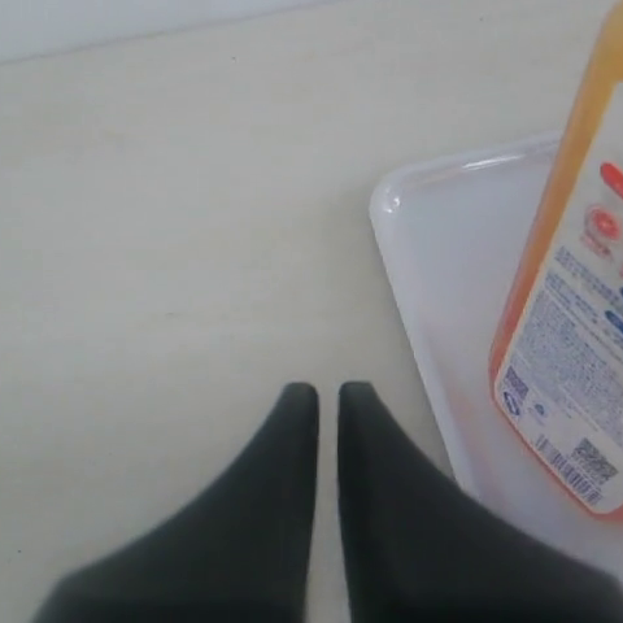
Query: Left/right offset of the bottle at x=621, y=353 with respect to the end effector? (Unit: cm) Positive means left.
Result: -7.8
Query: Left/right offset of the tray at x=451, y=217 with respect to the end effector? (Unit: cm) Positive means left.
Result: -6.4
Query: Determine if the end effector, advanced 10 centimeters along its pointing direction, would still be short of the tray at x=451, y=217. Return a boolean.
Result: true
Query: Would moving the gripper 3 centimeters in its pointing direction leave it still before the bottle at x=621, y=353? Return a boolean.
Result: true
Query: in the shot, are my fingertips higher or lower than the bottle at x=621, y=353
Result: lower
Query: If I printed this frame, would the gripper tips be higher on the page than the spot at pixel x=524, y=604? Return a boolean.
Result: true
